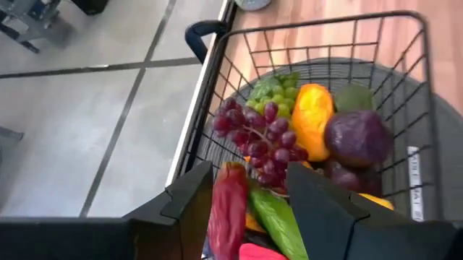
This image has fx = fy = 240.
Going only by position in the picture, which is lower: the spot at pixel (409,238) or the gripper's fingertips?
In the picture, the spot at pixel (409,238) appears lower than the gripper's fingertips.

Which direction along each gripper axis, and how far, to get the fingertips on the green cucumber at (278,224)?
You'd move 3.0 centimeters right, 9.1 centimeters down and 6.9 centimeters forward.

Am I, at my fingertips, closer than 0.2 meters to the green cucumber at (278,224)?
yep

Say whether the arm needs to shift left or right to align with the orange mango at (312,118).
The orange mango at (312,118)? right.

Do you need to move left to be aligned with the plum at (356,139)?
nope

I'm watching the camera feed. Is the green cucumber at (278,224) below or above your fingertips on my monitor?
The green cucumber at (278,224) appears below the fingertips in the picture.

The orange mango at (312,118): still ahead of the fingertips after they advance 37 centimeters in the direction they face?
nope

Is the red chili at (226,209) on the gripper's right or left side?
Left!

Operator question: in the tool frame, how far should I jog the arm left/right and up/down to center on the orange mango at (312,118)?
The sideways and vertical offset from the gripper's axis to the orange mango at (312,118) is 8.5 centimeters right and 2.6 centimeters down.

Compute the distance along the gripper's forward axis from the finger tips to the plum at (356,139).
Around 11.0 centimeters to go.

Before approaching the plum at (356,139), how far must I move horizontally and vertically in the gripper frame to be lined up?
To line the gripper up with the plum at (356,139) in its own frame, it should move 10.7 centimeters right and 2.7 centimeters down.

